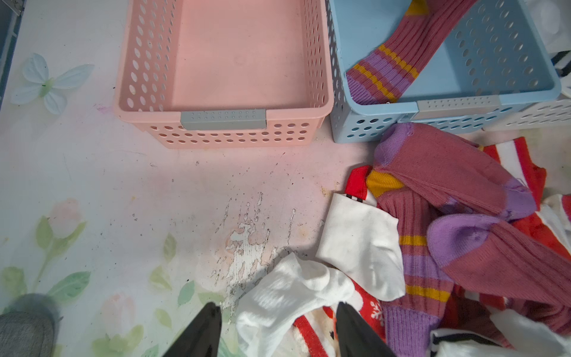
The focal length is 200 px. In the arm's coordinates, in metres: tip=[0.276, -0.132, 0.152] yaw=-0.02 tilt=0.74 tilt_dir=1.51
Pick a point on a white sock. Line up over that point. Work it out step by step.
White sock: pixel (302, 285)
Going straight down, the gripper lands at: (275, 273)
Offset right in the picture ≈ 0.027 m
Offset up in the picture ≈ -0.009 m
Picture right, in the arm's axes = (cos(yaw), sin(yaw)) = (cos(-0.02), sin(-0.02)) = (1.000, -0.020)
Picture up, in the arm's axes = (-sin(yaw), cos(yaw)) = (0.020, 1.000)
Move = offset right · picture right + offset up · picture up = 0.027 · (1.000, -0.020) + (-0.009) · (0.020, 1.000) = (0.027, -0.010) m
Goal = tip + move = (0.276, -0.132) + (0.027, -0.010) = (0.303, -0.142) m
Length of the move = √(0.027² + (-0.010)²) = 0.029 m
Lined up to begin with (within 0.02 m)? 0.029 ≥ 0.02, so no
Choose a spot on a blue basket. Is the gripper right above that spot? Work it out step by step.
Blue basket: pixel (488, 73)
Going straight down, the gripper lands at: (275, 273)
Offset right in the picture ≈ 0.267 m
Offset up in the picture ≈ 0.219 m
Picture right, in the arm's axes = (cos(yaw), sin(yaw)) = (cos(-0.02), sin(-0.02)) = (1.000, -0.020)
Picture up, in the arm's axes = (-sin(yaw), cos(yaw)) = (0.020, 1.000)
Move = offset right · picture right + offset up · picture up = 0.267 · (1.000, -0.020) + 0.219 · (0.020, 1.000) = (0.271, 0.214) m
Goal = tip + move = (0.276, -0.132) + (0.271, 0.214) = (0.547, 0.082) m
Length of the move = √(0.271² + 0.214²) = 0.345 m
Lined up (within 0.02 m)? 0.345 ≥ 0.02, so no
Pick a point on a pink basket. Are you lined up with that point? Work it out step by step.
Pink basket: pixel (229, 57)
Going straight down, the gripper lands at: (275, 273)
Offset right in the picture ≈ -0.068 m
Offset up in the picture ≈ 0.284 m
Picture right, in the arm's axes = (cos(yaw), sin(yaw)) = (cos(-0.02), sin(-0.02)) = (1.000, -0.020)
Picture up, in the arm's axes = (-sin(yaw), cos(yaw)) = (0.020, 1.000)
Move = offset right · picture right + offset up · picture up = -0.068 · (1.000, -0.020) + 0.284 · (0.020, 1.000) = (-0.062, 0.285) m
Goal = tip + move = (0.276, -0.132) + (-0.062, 0.285) = (0.214, 0.153) m
Length of the move = √((-0.062)² + 0.285²) = 0.292 m
Lined up (within 0.02 m)? 0.292 ≥ 0.02, so no
